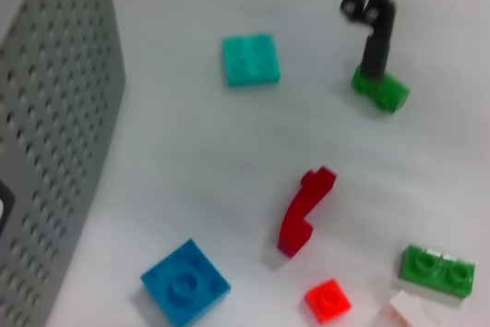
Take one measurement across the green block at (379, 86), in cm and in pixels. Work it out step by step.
Physical size ≈ 1.9 cm
Opposite edges: (370, 100), (388, 73)
Size in the image = √((388 - 370)² + (100 - 73)²) = 32 px
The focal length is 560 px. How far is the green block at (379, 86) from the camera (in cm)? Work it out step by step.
Depth = focal length × physical size / size in the image = 560 × 1.9 / 32 = 33.2 cm
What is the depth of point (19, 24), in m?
0.18
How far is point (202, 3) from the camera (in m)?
0.37
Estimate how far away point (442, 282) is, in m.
0.27
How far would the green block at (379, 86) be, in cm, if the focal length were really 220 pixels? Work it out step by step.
Depth = focal length × physical size / size in the image = 220 × 1.9 / 32 = 13.1 cm
